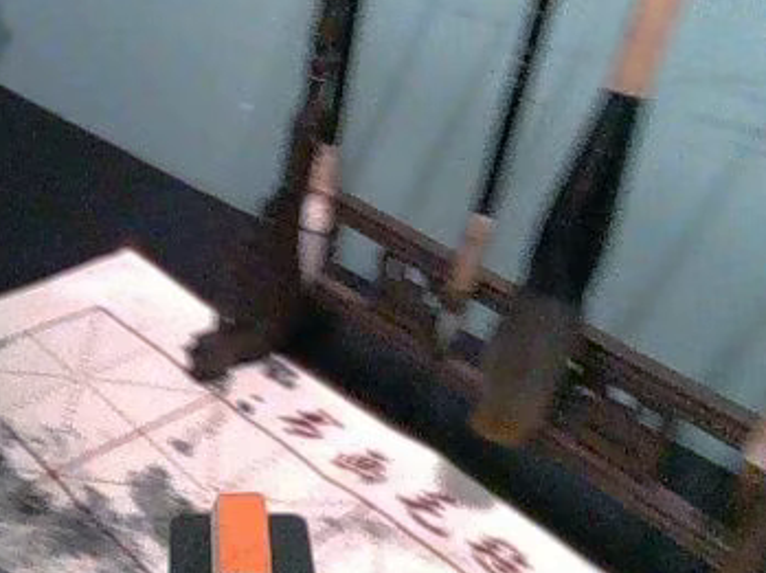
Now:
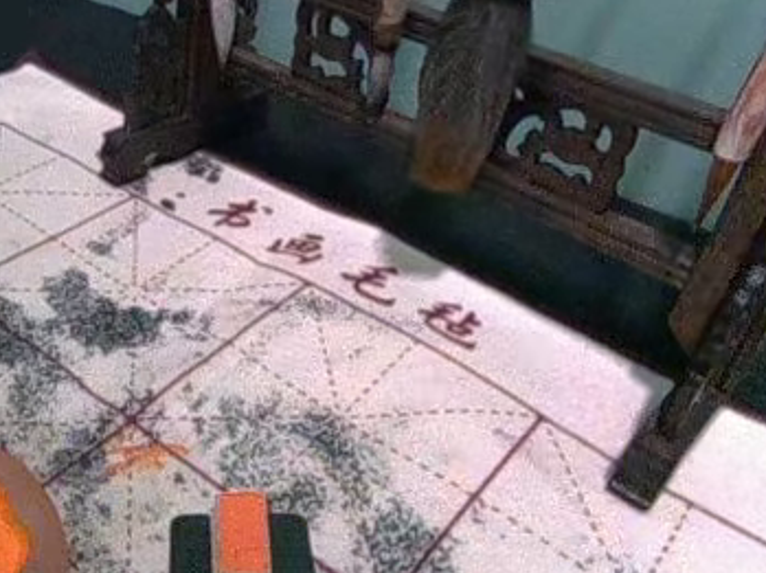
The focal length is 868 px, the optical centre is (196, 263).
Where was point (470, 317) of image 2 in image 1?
[519, 557]
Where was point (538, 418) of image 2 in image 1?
out of view
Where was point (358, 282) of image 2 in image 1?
[415, 507]
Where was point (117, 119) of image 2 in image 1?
[206, 317]
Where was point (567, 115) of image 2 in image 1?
[615, 392]
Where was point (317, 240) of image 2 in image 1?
[379, 459]
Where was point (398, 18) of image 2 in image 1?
[469, 287]
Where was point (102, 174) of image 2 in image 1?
[188, 370]
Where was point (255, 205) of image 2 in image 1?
[326, 417]
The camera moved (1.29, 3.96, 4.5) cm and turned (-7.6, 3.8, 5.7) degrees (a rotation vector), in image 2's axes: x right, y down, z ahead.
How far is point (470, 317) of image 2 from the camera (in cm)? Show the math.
In image 1: (519, 557)
Lens distortion: small
Corrected for the turn = (519, 557) rotated by (7.6, -3.8, -5.7) degrees = (466, 400)
Parallax in y = 400 − 317 = 83 px
Pixels from centre = 400 − 263 = 137 px
Depth = (focal length × move down − pixels from centre × move ahead) ÷ parallax = (868 × 3.96 − 137 × 4.5) ÷ 83 = (3437.28 − 616.5) ÷ 83 = 2820.78 ÷ 83 = 34.0 cm
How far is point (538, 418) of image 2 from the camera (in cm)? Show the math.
In image 1: out of view, so can't triangulate
Depth by eye ≈ 29.2 cm
